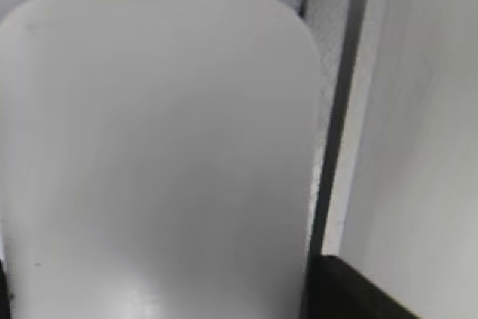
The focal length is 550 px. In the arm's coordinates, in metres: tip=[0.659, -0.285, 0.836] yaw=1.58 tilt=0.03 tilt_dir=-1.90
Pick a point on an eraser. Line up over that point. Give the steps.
Eraser: at (153, 213)
Where the gripper would land: (156, 295)
Gap right in the image ≈ -0.001 m
Gap up in the image ≈ 0.024 m
Image right, in the arm's axes = (cos(yaw), sin(yaw)) = (cos(1.58), sin(1.58)) = (-0.009, 1.000)
Image up, in the arm's axes = (-sin(yaw), cos(yaw)) = (-1.000, -0.009)
Move = gap right × image right + gap up × image up = -0.001 × (-0.009, 1.000) + 0.024 × (-1.000, -0.009) = (-0.024, -0.001) m
New position = tip + move = (0.659, -0.285) + (-0.024, -0.001) = (0.635, -0.286) m
Length of the move = √((-0.024)² + (-0.001)²) = 0.024 m
Lined up to begin with (within 0.02 m)? 0.024 ≥ 0.02, so no
